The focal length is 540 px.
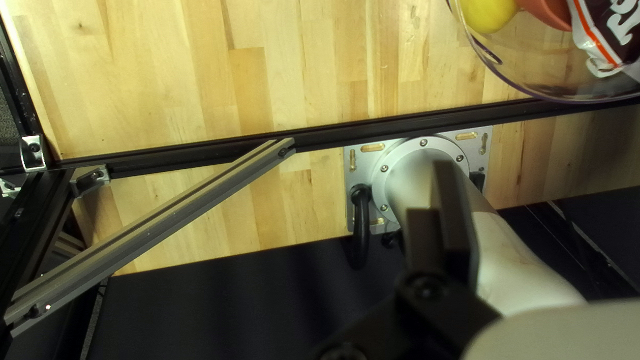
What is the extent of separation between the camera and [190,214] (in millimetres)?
498

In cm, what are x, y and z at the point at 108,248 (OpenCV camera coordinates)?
(-16.4, 5.4, 44.4)

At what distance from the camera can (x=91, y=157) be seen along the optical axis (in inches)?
22.99

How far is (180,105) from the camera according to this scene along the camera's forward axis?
573mm

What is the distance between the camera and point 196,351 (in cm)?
83.2

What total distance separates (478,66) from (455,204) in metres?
0.53

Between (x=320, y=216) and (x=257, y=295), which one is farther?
(x=257, y=295)

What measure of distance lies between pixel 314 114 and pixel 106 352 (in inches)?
20.37

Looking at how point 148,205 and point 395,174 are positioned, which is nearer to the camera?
point 395,174

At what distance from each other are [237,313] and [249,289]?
59mm

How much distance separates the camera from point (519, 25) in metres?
0.44

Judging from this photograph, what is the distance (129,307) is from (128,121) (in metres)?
0.46

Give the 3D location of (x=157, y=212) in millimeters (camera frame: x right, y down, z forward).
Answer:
(-138, 29, 485)

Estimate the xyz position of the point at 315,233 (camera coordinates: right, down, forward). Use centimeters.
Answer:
(-0.4, 6.8, 68.3)

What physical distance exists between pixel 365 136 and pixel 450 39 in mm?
143

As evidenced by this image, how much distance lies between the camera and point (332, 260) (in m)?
0.98

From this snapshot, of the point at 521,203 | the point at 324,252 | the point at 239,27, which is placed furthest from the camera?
the point at 324,252

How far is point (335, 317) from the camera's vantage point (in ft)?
2.83

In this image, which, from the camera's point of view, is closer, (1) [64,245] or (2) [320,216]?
(1) [64,245]

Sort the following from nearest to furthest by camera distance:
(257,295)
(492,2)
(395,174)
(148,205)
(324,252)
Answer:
(492,2) → (395,174) → (148,205) → (257,295) → (324,252)

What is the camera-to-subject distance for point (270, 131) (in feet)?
1.99

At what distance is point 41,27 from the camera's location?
51.8 centimetres

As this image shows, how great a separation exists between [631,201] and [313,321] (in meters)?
0.53
